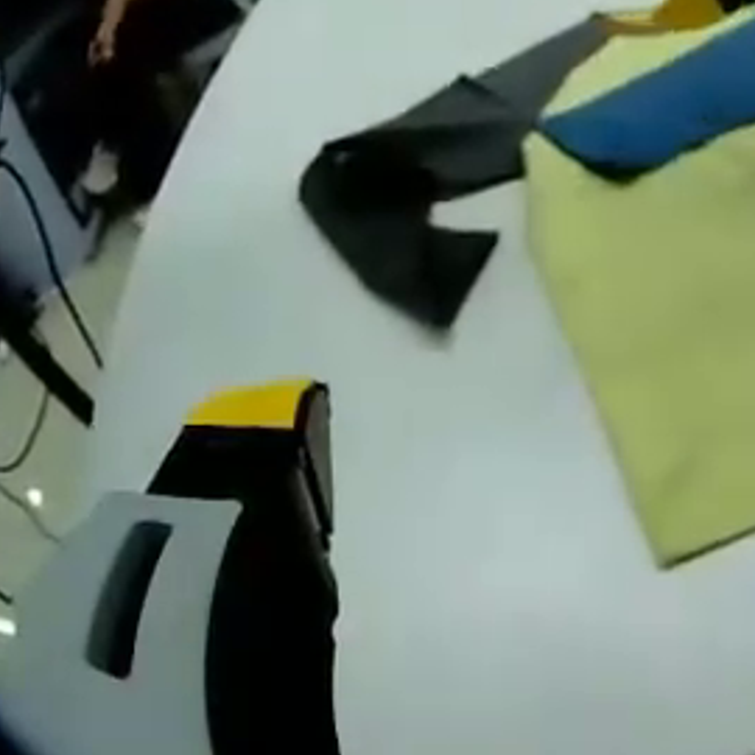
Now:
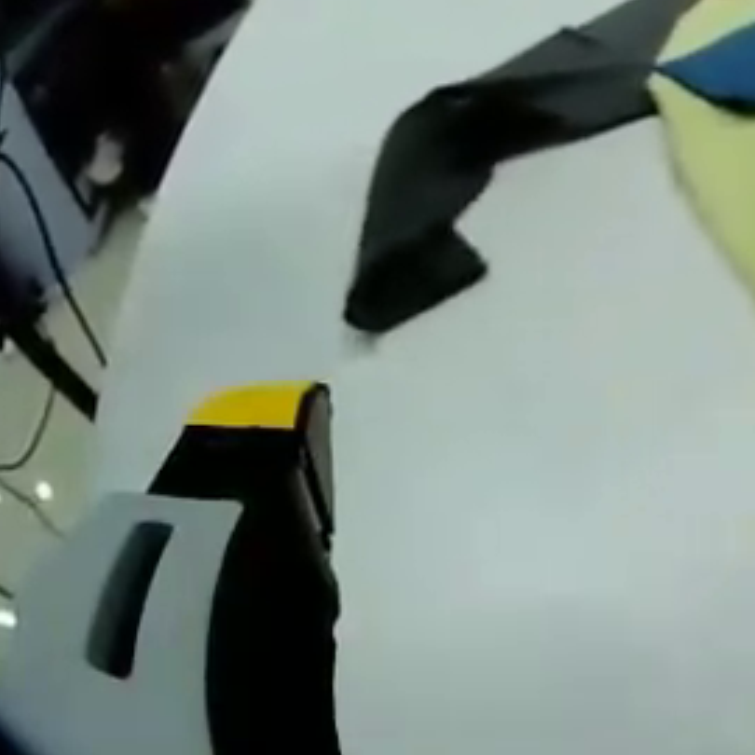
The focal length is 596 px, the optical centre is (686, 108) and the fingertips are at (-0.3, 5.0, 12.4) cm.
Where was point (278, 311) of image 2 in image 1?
[262, 322]
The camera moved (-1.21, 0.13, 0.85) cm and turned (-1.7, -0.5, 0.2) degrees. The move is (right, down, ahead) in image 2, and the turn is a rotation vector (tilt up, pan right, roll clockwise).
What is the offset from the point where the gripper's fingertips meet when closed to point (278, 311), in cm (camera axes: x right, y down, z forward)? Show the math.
Match in image 1: (262, 322)
Lens distortion: too large to triangulate
Estimated depth ~ 24.0 cm
Right of the camera ~ -21.0 cm
Down from the camera ~ 10.4 cm
From the fingertips = (right, down, depth) - fingertips = (-21.0, 10.4, 24.0) - (-0.3, 5.0, 12.4) = (-20.7, 5.4, 11.6) cm
Between the fingers? no
